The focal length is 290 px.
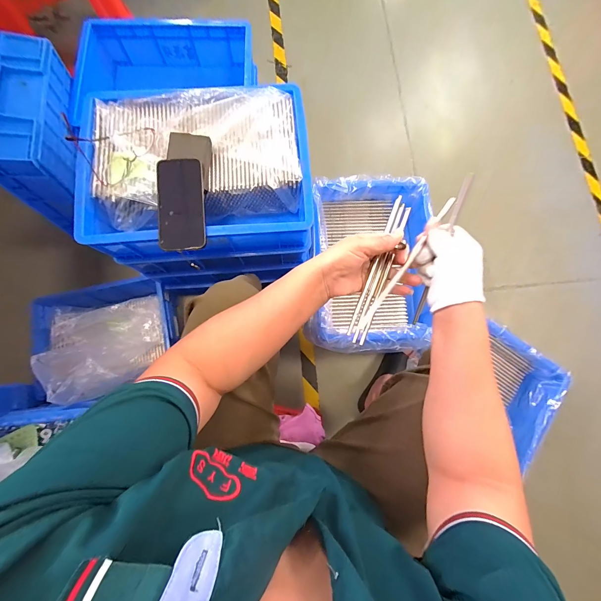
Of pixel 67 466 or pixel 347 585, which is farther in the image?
pixel 67 466

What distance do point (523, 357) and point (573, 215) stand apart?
1.694 ft

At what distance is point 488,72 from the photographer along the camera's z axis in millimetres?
1010

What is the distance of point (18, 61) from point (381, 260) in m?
0.848

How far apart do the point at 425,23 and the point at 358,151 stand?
0.693 metres

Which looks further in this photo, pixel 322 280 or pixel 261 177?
pixel 261 177

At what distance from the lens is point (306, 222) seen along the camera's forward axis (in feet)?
1.644

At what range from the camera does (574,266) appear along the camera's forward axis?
2.936 ft

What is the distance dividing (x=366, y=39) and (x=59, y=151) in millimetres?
1176

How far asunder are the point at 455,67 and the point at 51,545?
5.025ft

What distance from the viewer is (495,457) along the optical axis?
0.308 metres

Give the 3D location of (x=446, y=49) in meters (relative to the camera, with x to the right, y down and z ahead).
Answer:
(0.563, -0.970, 1.103)

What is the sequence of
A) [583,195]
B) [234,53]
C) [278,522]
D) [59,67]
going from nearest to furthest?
[278,522], [59,67], [234,53], [583,195]

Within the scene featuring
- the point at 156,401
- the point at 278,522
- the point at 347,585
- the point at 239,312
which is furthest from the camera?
the point at 239,312

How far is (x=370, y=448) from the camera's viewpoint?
1.490ft

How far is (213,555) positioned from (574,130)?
1.508 metres

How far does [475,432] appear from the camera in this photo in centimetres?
31.5

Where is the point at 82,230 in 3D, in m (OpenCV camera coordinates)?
(-0.378, -0.122, 0.495)

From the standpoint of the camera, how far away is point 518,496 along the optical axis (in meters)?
0.301

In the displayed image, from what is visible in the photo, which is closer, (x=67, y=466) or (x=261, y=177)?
(x=67, y=466)

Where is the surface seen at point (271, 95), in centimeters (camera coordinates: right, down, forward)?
(-5.6, -38.9, 54.2)

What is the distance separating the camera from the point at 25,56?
60.4cm

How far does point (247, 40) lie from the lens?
694mm
